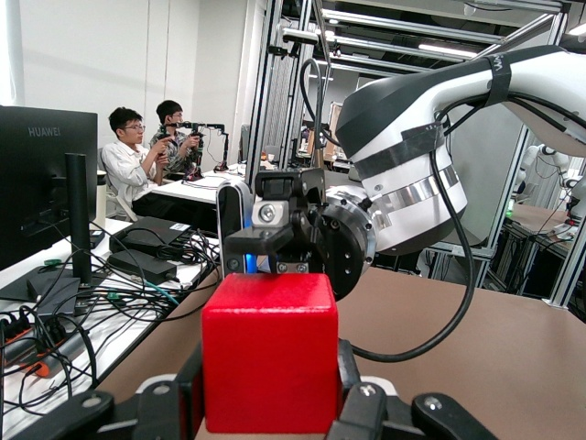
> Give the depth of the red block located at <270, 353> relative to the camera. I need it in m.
about 0.125 m
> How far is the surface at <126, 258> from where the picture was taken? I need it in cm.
about 100.1 cm
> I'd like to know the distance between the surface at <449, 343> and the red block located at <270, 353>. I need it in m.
about 0.918 m
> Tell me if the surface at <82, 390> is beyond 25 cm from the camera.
yes
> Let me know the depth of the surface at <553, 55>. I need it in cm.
about 33.8 cm
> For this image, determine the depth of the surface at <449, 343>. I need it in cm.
about 90.8 cm
